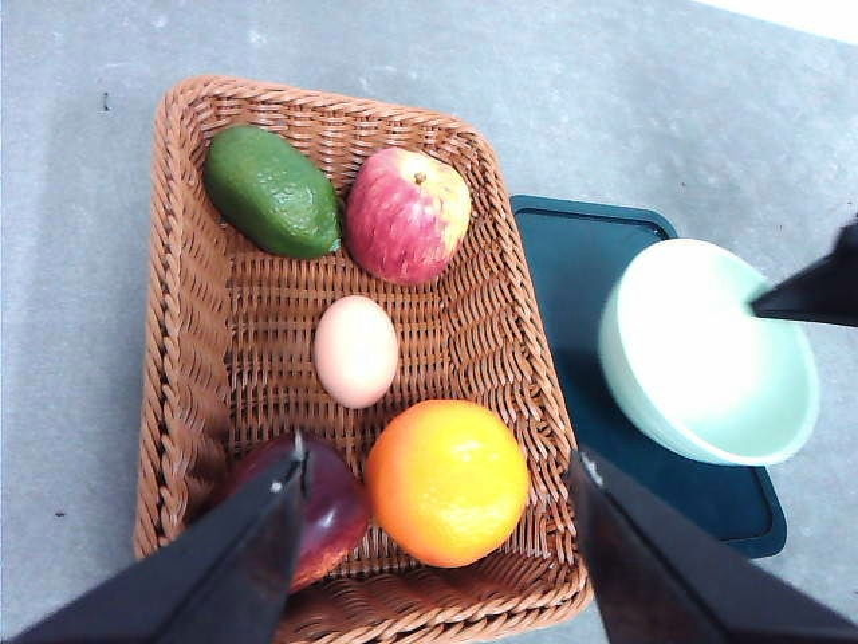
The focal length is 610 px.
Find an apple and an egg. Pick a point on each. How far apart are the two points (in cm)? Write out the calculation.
Apple: at (409, 200), depth ~ 32.5 cm
Egg: at (355, 345), depth ~ 31.0 cm
Gap across the image ~ 8.1 cm
Depth gap = 32.5 - 31.0 = 1.5 cm
Straight-line distance = sqrt(gap across the image**2 + depth gap**2) = sqrt(8.1**2 + 1.5**2) = 8.2 cm
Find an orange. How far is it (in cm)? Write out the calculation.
Pixel: (445, 472)
Opposite edges: (391, 422), (505, 537)
Size in the image = sqrt((505 - 391)**2 + (537 - 422)**2) = 162 px
True size ~ 7.4 cm
Distance = focal length * true size / size in the image = 610 * 7.4 / 162 = 27.9 cm
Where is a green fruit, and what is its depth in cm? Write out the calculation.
Pixel: (266, 188)
Opposite edges: (244, 232), (305, 157)
Size in the image = sqrt((305 - 244)**2 + (232 - 157)**2) = 97 px
True size ~ 5.4 cm
Distance = focal length * true size / size in the image = 610 * 5.4 / 97 = 34.0 cm
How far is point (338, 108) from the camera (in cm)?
36.2
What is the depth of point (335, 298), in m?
0.363
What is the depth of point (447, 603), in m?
0.259
